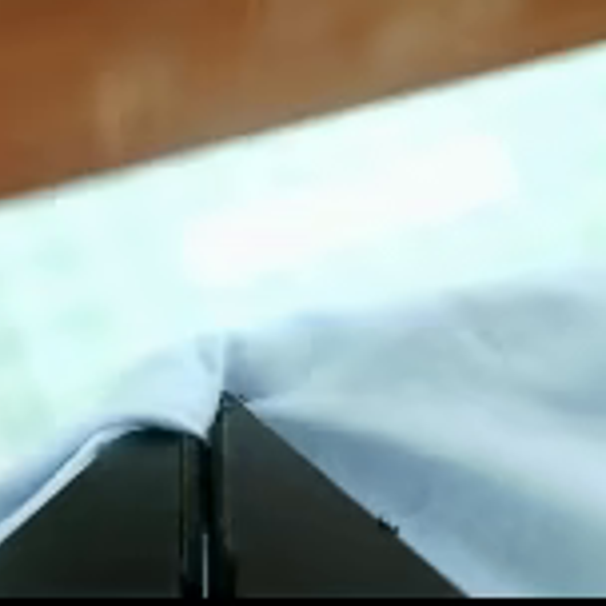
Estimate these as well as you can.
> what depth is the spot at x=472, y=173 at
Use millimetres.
918mm.
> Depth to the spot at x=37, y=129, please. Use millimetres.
871mm.
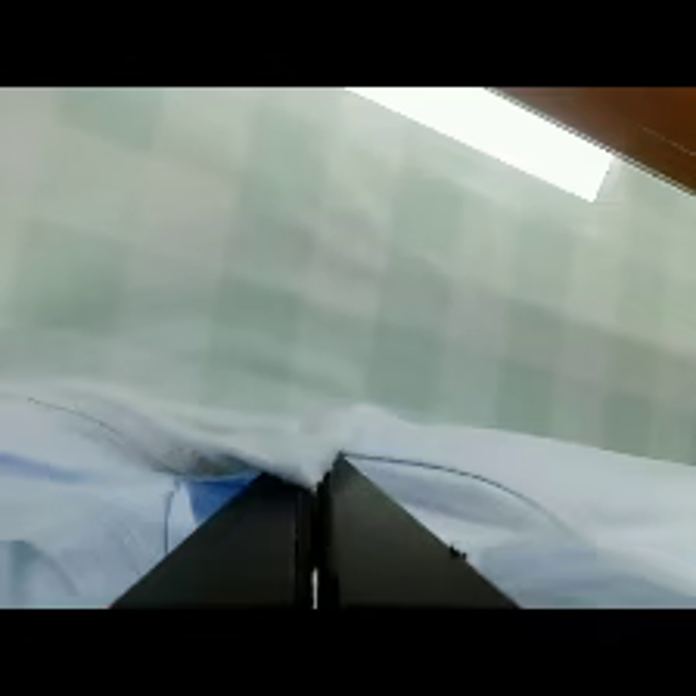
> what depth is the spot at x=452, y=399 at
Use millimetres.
366mm.
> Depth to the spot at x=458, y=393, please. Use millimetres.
368mm.
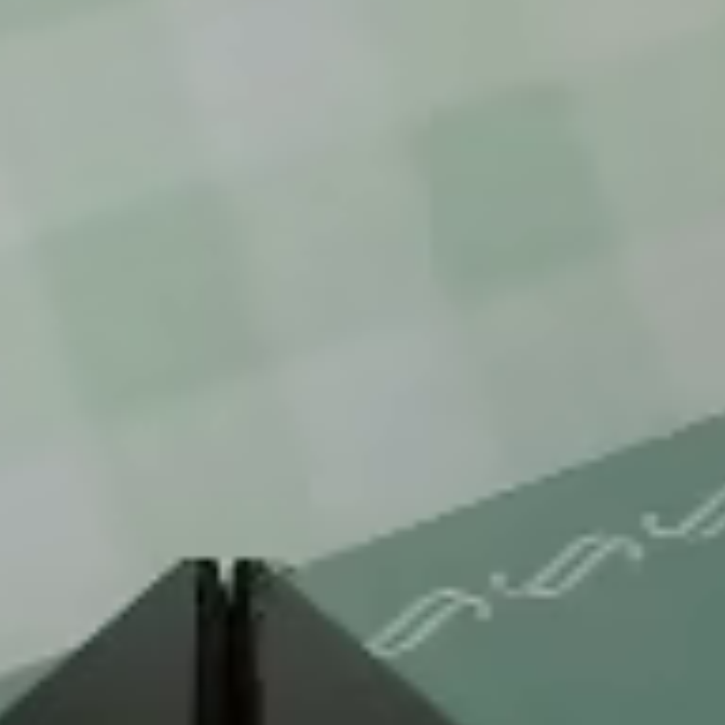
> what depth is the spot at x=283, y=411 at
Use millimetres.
360mm.
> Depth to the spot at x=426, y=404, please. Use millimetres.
368mm.
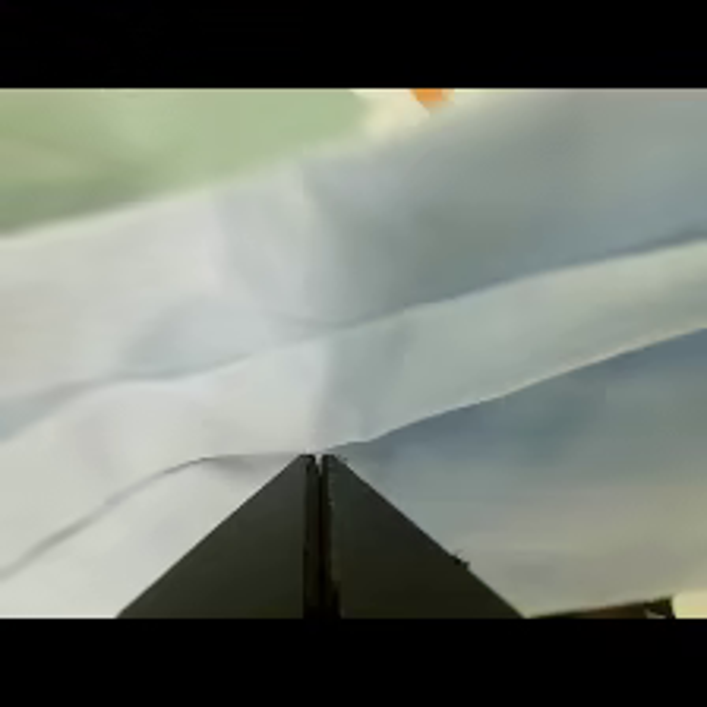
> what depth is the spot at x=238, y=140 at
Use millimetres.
279mm.
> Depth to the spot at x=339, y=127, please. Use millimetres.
316mm.
